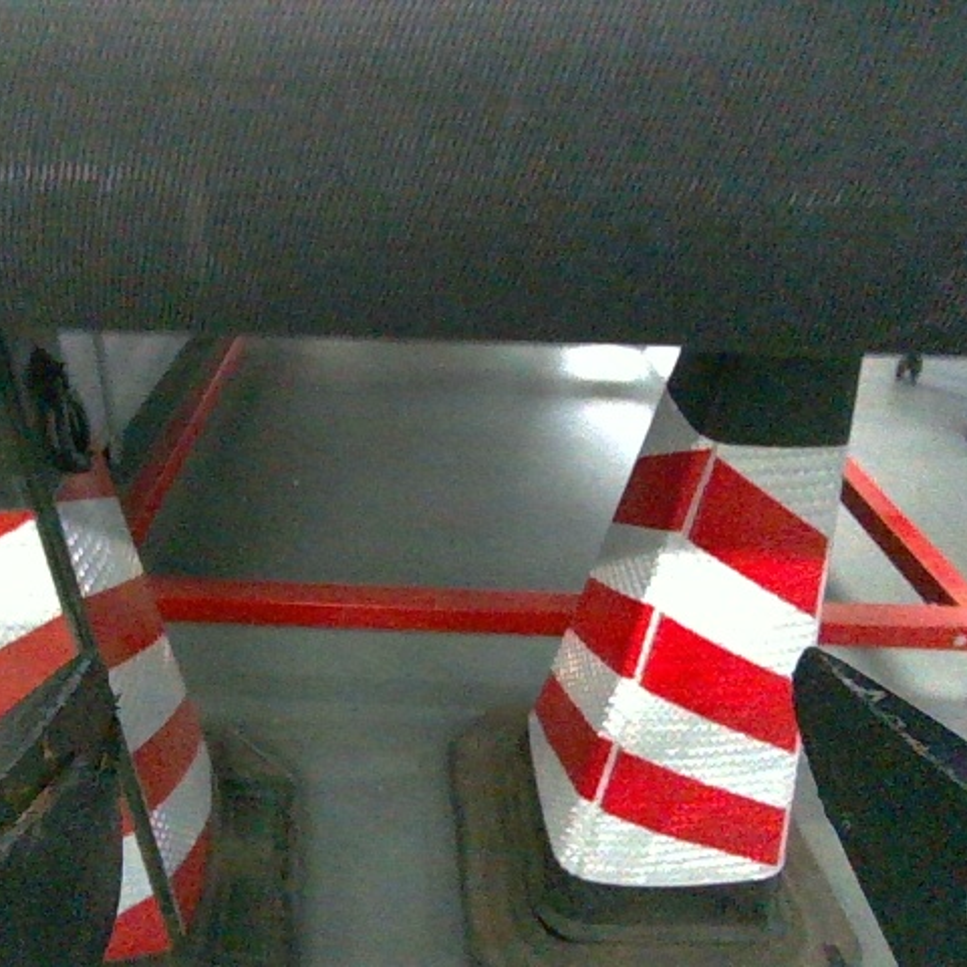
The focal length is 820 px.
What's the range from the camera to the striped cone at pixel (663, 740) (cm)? 64 cm
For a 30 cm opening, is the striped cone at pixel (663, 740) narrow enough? yes
